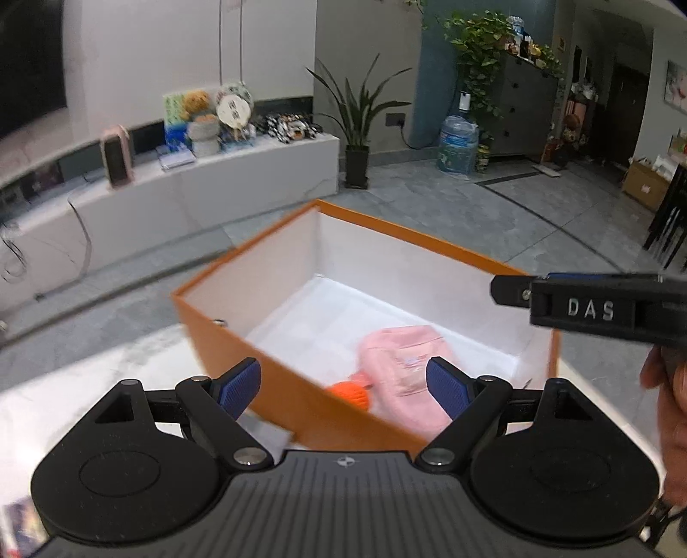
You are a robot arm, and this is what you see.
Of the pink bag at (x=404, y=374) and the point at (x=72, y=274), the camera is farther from the point at (x=72, y=274).
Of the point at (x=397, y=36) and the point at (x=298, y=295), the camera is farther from the point at (x=397, y=36).
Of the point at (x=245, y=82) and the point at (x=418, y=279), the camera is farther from the point at (x=245, y=82).
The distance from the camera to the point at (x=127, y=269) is 109 cm.
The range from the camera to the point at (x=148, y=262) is 113 cm.
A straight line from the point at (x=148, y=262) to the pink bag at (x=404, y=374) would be 122 cm long.
